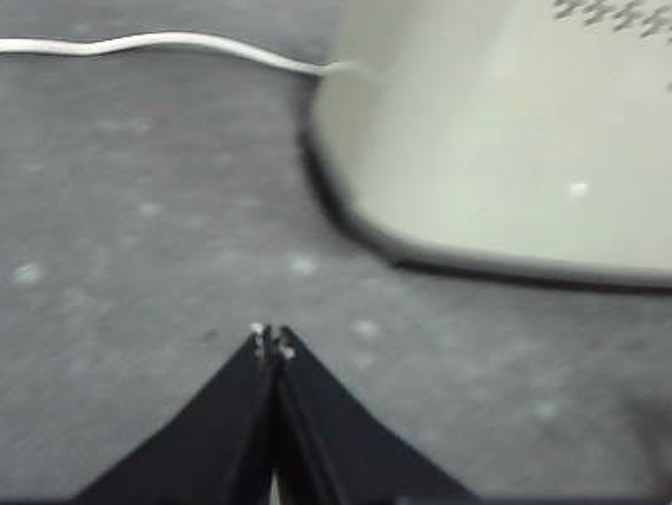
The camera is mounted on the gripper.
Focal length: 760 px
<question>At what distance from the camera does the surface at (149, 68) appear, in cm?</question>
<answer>Estimated at 49.0 cm.</answer>
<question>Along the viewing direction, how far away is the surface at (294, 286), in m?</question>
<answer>It's 0.351 m away.</answer>
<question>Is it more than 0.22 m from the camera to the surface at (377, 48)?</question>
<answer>yes</answer>
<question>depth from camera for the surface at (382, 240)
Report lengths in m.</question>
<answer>Maybe 0.376 m.</answer>
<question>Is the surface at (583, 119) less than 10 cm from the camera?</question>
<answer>no</answer>
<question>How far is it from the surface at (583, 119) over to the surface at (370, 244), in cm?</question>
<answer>11.8 cm</answer>
